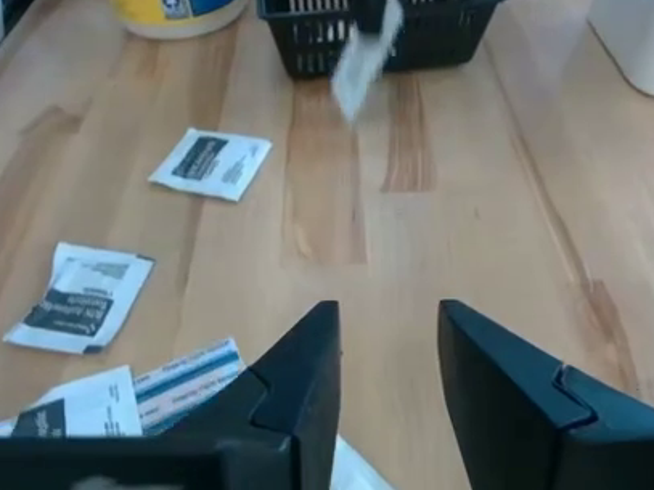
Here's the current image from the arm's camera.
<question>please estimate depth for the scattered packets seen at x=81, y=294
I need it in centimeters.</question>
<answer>around 25.1 cm</answer>
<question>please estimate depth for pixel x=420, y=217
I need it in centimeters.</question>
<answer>around 27.2 cm</answer>
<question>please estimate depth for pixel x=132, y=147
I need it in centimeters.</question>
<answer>around 32.3 cm</answer>
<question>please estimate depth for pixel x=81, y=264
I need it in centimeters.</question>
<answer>around 26.3 cm</answer>
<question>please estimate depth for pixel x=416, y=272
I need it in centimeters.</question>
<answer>around 24.9 cm</answer>
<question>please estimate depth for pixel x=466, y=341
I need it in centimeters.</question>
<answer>around 8.6 cm</answer>
